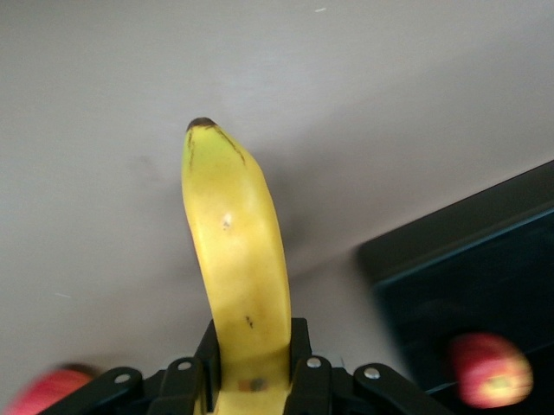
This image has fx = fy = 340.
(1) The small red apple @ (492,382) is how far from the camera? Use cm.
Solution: About 33.7 cm
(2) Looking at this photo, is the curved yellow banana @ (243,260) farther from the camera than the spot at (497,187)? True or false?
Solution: False
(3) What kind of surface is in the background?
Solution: A plain, light grey surface
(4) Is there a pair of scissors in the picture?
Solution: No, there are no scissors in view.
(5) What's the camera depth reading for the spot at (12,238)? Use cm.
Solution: About 33.9 cm
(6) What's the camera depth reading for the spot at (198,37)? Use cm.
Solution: About 30.6 cm
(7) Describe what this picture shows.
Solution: A black gripper holds a yellow banana upright over a pale grey surface, with a red and yellow fruit on a dark object at the right and part of another red fruit at the lower left.
